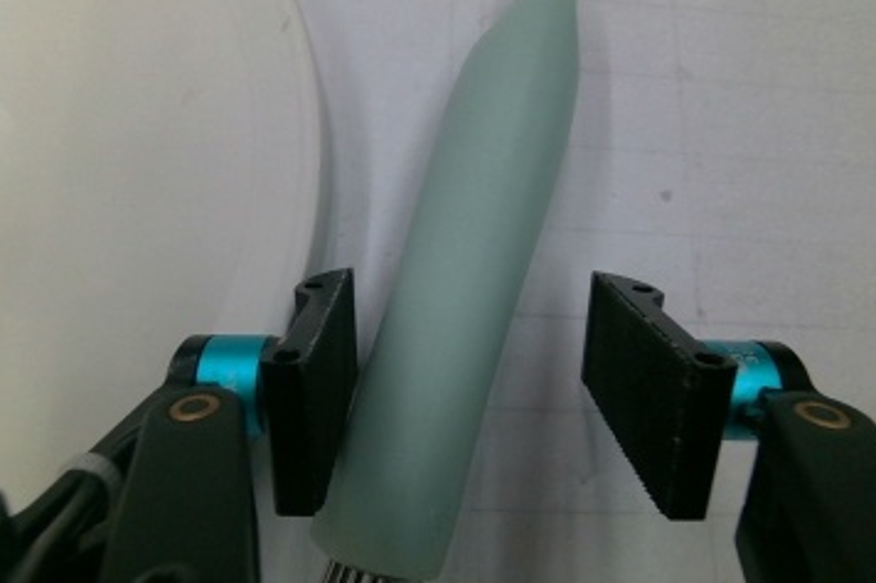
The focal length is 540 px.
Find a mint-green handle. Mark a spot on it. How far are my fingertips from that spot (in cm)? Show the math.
Where the fingertips would meet: pixel (466, 323), depth: about 11.4 cm
Mint-green handle: pixel (382, 527), depth: about 7.0 cm
Forward = object depth - fingertip depth = 7.0 - 11.4 = -4.4 cm
Right of the fingertips: about -1.5 cm
Down from the fingertips: about 2.4 cm
Total distance = sqrt(forward^2 + right^2 + down^2) = sqrt((-4.4)^2 + (-1.5)^2 + 2.4^2) = 5.2 cm
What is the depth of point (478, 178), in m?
0.099
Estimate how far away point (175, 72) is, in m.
0.105
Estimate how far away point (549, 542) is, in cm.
10.5
